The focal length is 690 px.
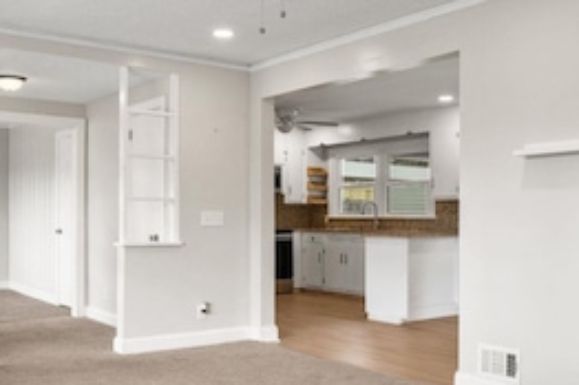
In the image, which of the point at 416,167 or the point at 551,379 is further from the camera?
the point at 416,167

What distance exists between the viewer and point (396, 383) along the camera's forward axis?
4.61 metres

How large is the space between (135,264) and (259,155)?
1512 mm

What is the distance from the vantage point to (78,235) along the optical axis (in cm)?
778

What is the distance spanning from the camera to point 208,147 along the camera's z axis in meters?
6.23

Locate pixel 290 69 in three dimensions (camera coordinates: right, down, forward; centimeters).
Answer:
(1, -106, 607)

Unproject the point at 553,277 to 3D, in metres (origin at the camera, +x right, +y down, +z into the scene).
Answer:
(1.52, 0.49, 3.93)

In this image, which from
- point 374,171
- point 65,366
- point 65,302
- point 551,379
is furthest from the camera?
point 374,171

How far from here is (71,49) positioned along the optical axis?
562 cm

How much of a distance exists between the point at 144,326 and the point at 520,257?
3.18 meters

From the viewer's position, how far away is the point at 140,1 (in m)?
4.57

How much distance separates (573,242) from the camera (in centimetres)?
384

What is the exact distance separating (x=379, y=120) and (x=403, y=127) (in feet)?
1.70

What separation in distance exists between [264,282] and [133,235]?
1.30 metres

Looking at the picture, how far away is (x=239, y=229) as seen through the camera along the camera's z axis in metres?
6.38

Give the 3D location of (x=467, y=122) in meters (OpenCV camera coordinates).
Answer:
(1.15, -0.44, 4.46)

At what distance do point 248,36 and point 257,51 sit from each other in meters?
0.51

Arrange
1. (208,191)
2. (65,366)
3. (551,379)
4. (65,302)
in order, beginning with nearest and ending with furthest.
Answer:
(551,379)
(65,366)
(208,191)
(65,302)

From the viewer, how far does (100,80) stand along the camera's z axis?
663 cm

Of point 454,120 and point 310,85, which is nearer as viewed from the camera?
point 310,85

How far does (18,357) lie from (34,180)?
13.6 ft

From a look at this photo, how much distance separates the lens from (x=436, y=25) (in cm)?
473

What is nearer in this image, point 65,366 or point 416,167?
point 65,366
